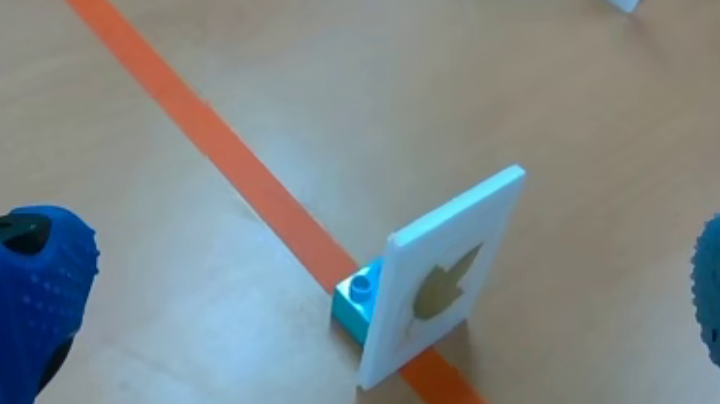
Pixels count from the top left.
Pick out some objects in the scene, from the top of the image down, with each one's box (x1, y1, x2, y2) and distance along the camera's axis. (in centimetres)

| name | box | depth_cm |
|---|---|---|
| white tile with leaf | [358, 165, 526, 389] | 26.4 |
| teal toy block | [331, 258, 381, 346] | 30.5 |

